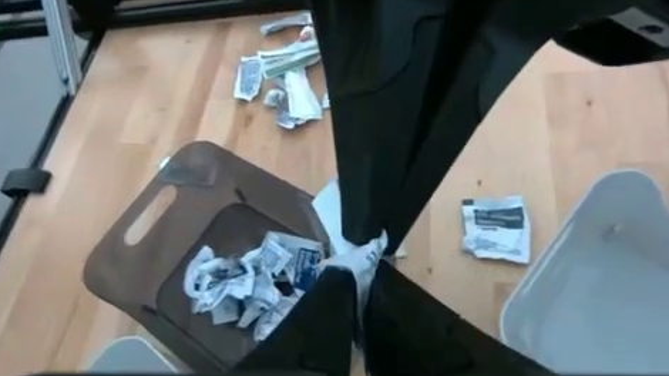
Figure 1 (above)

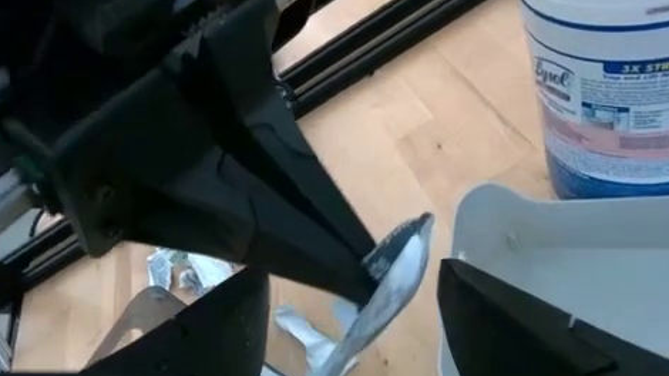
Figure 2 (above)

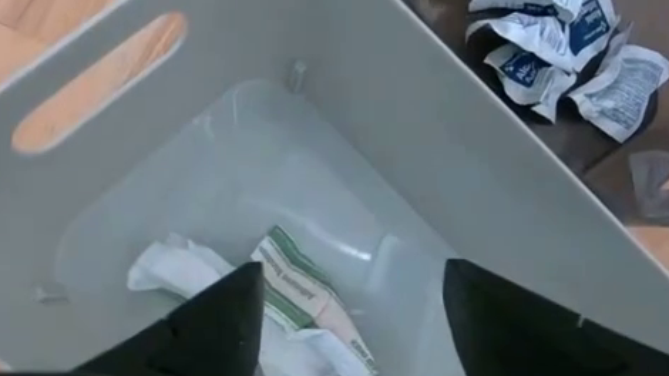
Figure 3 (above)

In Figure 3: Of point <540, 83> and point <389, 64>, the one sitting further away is point <540, 83>.
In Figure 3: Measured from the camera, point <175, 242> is 172 mm away.
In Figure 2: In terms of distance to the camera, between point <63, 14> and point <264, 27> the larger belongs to point <264, 27>.
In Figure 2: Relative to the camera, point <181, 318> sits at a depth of 72 mm.
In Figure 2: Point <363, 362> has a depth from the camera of 346 mm.
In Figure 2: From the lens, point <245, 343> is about 81 mm away.
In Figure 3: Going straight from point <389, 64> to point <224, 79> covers 68 mm.
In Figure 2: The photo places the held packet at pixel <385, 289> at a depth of 110 mm.
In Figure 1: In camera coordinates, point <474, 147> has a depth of 400 mm.
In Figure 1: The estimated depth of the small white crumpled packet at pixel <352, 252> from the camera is 107 mm.
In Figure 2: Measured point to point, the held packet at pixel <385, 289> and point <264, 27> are 75 mm apart.
